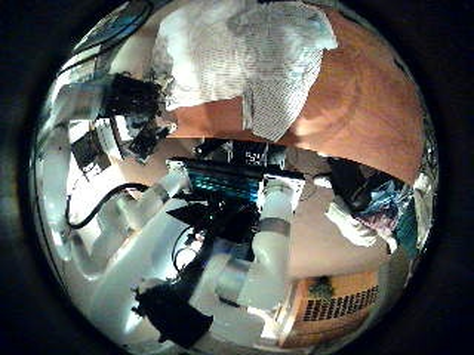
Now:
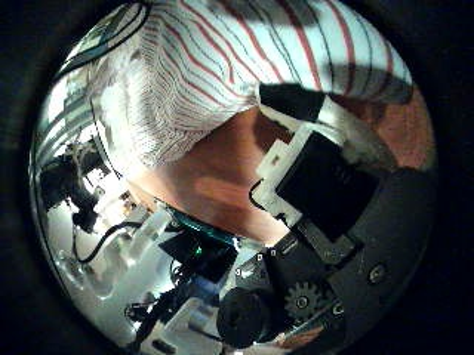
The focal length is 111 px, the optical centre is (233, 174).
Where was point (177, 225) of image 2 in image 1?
[188, 192]
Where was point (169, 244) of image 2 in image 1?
[178, 212]
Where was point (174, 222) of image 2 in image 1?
[186, 188]
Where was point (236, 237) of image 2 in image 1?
[262, 181]
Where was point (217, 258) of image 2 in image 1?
[234, 221]
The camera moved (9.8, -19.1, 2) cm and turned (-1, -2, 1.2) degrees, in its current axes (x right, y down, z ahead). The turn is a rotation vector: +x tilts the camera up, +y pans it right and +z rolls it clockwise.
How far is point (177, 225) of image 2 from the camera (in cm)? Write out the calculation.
Match in image 1: (188, 192)
Lens distortion: too large to triangulate
Estimated depth ≈ 55.2 cm
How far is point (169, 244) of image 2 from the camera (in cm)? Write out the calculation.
Match in image 1: (178, 212)
Lens distortion: too large to triangulate
Estimated depth ≈ 47.2 cm
